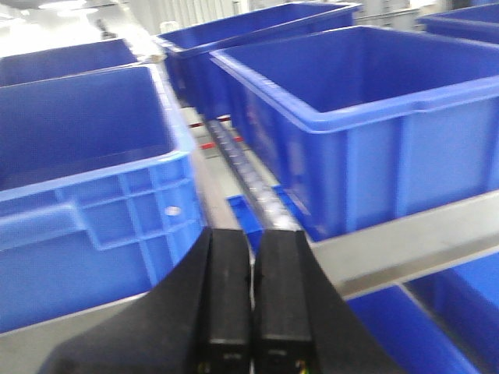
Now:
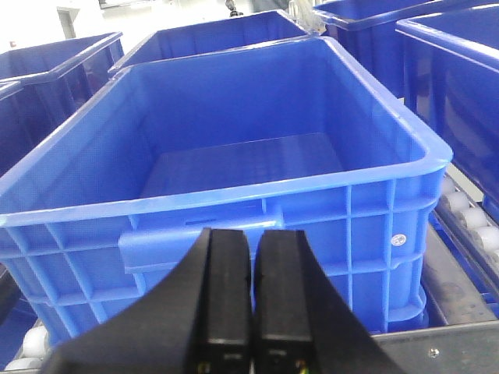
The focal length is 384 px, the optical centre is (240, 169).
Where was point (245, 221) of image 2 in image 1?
[45, 209]
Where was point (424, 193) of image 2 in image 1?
[181, 175]
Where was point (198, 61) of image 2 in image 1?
[37, 87]
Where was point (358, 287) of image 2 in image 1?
[153, 250]
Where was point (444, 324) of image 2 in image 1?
hidden
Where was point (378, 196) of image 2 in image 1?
[147, 180]
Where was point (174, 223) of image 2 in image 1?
out of view
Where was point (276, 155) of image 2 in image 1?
hidden
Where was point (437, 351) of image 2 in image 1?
hidden
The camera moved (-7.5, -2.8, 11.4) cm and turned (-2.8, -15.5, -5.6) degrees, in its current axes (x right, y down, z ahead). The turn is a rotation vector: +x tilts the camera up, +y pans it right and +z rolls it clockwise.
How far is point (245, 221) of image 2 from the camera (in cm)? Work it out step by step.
Same point in image 1: (45, 209)
Lens distortion: small
Without the rotation = (45, 209) rotated by (2.8, 15.5, 5.6) degrees = (161, 175)
Shift in x = 161 - 245 = -84 px
Pixels from centre = 161 - 240 = -79 px
Depth = (focal length * move right - pixels from centre * move ahead) / shift = (384 * (-7.5) - (-79) * 11.4) / (-84) = (-2880 - (-900.6)) / (-84) = -1979.4 / (-84) = 23.6 cm
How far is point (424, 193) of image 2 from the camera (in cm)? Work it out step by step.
Same point in image 1: (181, 175)
Lens distortion: small
Without the rotation = (181, 175) rotated by (2.8, 15.5, 5.6) degrees = (286, 155)
Shift in x = 286 - 424 = -138 px
Pixels from centre = 286 - 240 = 46 px
Depth = (focal length * move right - pixels from centre * move ahead) / shift = (384 * (-7.5) - 46 * 11.4) / (-138) = (-2880 - 524.4) / (-138) = -3404.4 / (-138) = 24.7 cm
